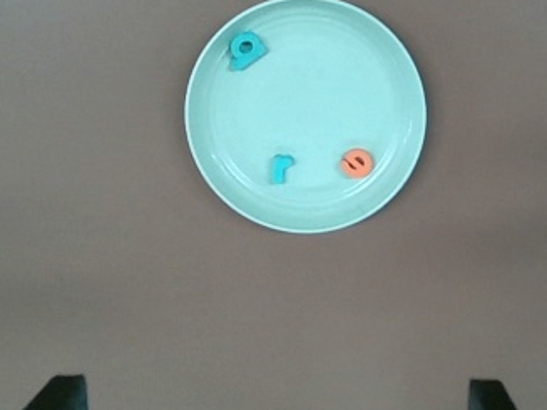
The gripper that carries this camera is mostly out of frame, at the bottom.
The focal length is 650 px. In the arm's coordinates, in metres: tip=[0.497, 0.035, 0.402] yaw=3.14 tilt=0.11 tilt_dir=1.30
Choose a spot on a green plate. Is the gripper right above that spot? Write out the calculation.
Green plate: at (305, 114)
Spot straight below the gripper: (322, 126)
Gap right in the image ≈ -0.015 m
Gap up in the image ≈ 0.010 m
Image right, in the arm's axes = (cos(yaw), sin(yaw)) = (cos(3.14), sin(3.14)) = (-1.000, 0.002)
Image up, in the arm's axes = (-sin(yaw), cos(yaw)) = (-0.002, -1.000)
Move = gap right · image right + gap up · image up = -0.015 · (-1.000, 0.002) + 0.010 · (-0.002, -1.000) = (0.015, -0.010) m
Goal = tip + move = (0.497, 0.035) + (0.015, -0.010) = (0.512, 0.025) m
Distance to move = √(0.015² + (-0.010)²) = 0.018 m
Lined up (within 0.02 m)? 0.018 < 0.02, so yes
